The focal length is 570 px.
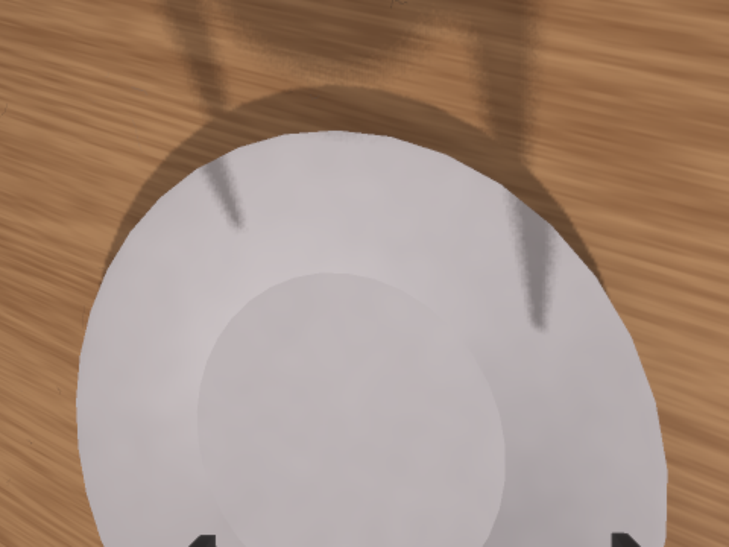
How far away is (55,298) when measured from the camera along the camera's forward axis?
0.22 meters

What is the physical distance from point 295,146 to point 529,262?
7.0 centimetres

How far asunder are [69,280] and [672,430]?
0.672 feet

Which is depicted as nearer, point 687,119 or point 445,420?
point 687,119

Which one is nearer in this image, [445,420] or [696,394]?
[696,394]

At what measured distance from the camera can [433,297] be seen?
0.15m

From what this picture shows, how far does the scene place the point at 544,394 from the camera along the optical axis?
5.47 inches

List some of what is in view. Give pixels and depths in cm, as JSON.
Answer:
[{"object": "plate", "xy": [360, 365], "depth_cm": 16.6}]

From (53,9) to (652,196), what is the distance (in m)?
0.21

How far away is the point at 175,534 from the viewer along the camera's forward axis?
0.19 m

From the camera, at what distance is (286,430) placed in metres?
0.18

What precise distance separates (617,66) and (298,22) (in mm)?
93

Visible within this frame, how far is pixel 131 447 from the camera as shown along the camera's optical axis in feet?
0.63

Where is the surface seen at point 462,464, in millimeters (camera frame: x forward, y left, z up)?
(155, -27, -53)

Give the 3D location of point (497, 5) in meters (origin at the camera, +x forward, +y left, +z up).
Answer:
(0.148, -0.035, 0.071)

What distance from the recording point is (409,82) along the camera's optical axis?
15.9 centimetres

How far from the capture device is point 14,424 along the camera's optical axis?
0.764 feet
